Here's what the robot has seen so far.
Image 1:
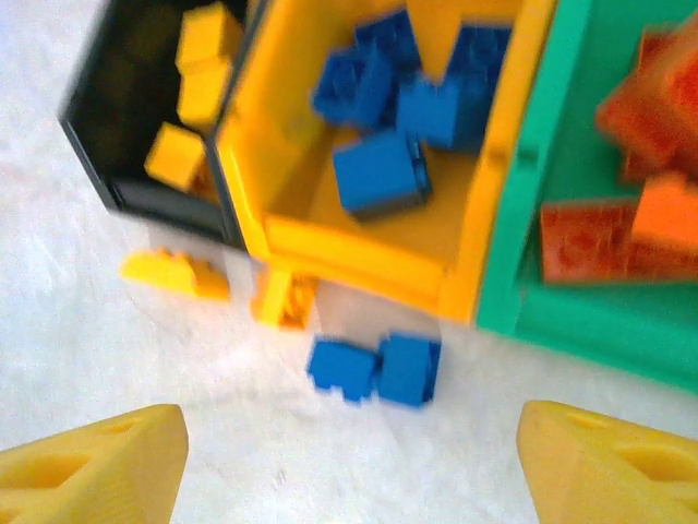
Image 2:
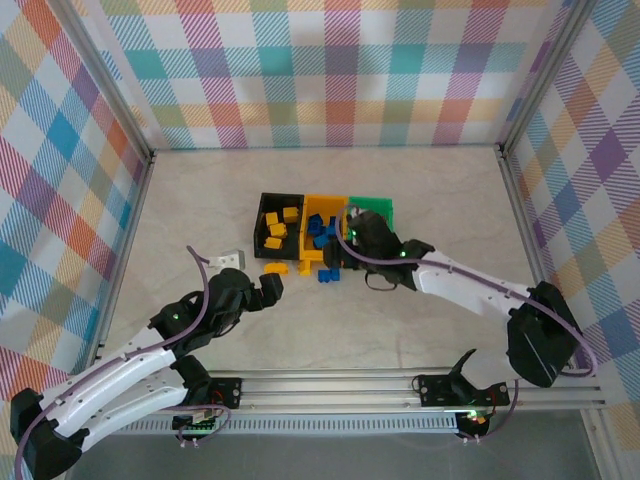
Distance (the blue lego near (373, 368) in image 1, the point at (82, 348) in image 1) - 232 millimetres
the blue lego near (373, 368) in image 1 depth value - 196 millimetres
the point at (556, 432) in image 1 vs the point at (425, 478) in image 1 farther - the point at (425, 478) in image 1
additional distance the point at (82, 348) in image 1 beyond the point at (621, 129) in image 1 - 141 millimetres
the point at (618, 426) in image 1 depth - 76 millimetres
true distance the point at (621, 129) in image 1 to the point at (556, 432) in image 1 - 140 millimetres
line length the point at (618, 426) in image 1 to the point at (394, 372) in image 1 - 119 millimetres
